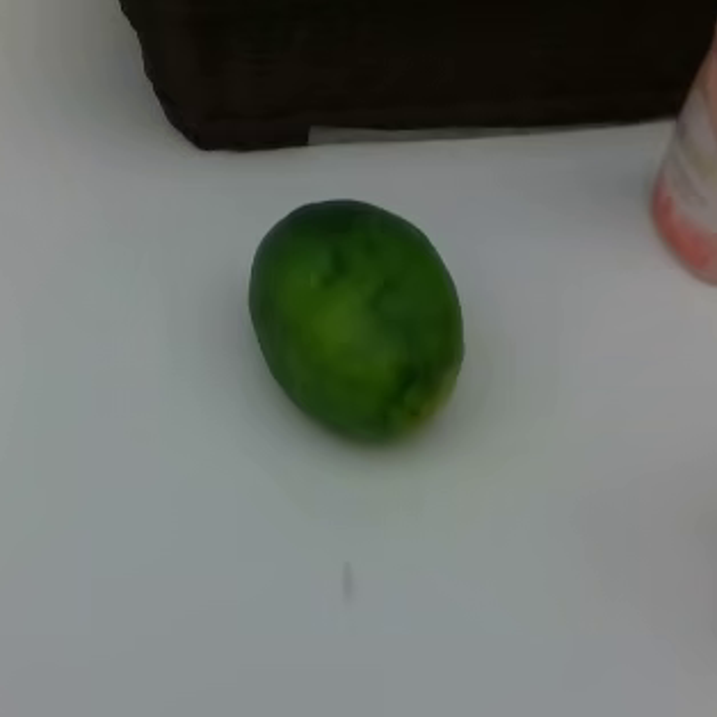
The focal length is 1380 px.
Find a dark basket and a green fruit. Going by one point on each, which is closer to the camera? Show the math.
Dark basket: pixel (286, 19), depth ~ 47.3 cm
Green fruit: pixel (352, 291), depth ~ 42.1 cm
Depths: 42.1 < 47.3
Closer: green fruit
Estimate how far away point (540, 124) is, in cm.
53.2
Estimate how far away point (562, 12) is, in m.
0.480
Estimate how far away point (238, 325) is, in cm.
48.3
